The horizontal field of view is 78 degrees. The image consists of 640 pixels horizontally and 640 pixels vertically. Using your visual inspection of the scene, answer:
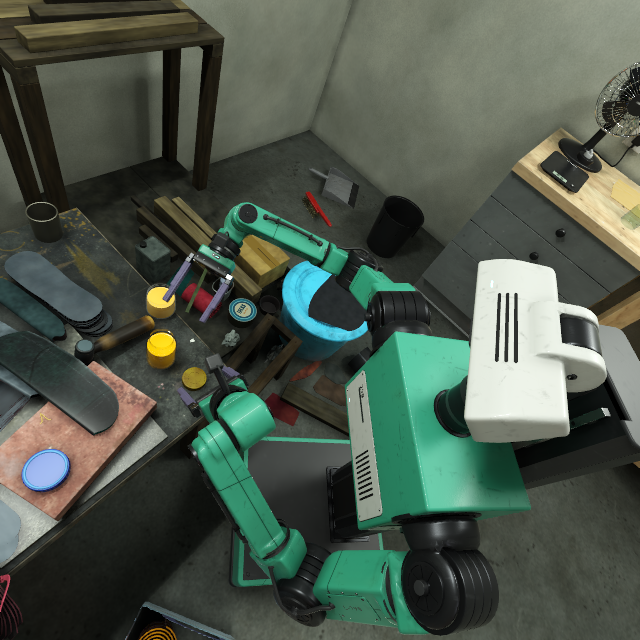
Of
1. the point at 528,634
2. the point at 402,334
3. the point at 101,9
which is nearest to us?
the point at 402,334

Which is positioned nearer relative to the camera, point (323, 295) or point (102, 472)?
point (102, 472)

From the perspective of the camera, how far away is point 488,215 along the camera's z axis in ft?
5.49

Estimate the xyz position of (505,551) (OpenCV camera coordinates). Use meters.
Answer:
(0.737, 0.920, 1.572)

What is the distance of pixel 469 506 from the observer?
483mm

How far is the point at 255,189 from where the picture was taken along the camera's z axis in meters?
2.22

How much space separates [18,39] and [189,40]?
449 mm

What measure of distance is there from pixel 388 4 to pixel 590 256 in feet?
5.26

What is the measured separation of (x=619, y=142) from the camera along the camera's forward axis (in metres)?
1.71

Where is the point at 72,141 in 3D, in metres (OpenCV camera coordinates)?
(-0.954, -0.688, 1.525)

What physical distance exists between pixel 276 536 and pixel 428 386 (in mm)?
327

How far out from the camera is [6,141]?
4.019 ft

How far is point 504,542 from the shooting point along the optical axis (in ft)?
5.22

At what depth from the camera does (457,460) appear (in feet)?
1.68

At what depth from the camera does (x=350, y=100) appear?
2411 millimetres

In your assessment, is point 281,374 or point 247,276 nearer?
point 247,276

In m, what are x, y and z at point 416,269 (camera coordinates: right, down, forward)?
(0.562, -0.294, 2.304)

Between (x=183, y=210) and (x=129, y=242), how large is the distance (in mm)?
238

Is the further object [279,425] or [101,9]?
[279,425]

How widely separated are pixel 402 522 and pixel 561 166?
5.115 ft

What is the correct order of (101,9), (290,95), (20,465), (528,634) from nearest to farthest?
(20,465), (101,9), (528,634), (290,95)

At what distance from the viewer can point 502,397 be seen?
350mm

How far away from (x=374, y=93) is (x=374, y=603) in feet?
8.06
